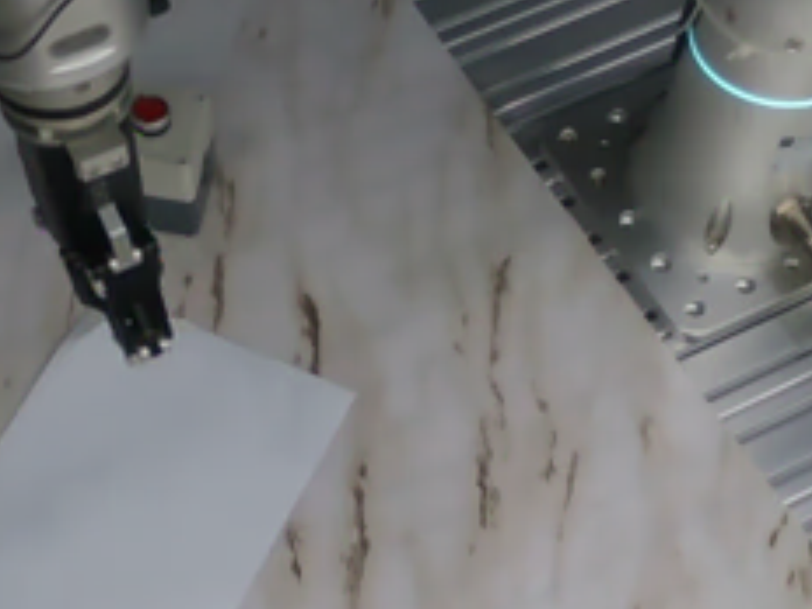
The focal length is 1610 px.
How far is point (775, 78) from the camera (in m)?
1.066
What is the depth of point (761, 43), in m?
1.046
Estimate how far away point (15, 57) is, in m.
0.731
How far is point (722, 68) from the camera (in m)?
1.083
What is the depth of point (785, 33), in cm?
103.1
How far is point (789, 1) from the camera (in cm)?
100.9
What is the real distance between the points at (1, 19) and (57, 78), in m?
0.043
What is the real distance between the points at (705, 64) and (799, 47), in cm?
7.6
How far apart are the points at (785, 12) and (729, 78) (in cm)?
7.6
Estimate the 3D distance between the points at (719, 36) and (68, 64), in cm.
50.5
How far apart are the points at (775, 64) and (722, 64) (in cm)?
3.9
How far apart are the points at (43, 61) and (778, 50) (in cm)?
52.5
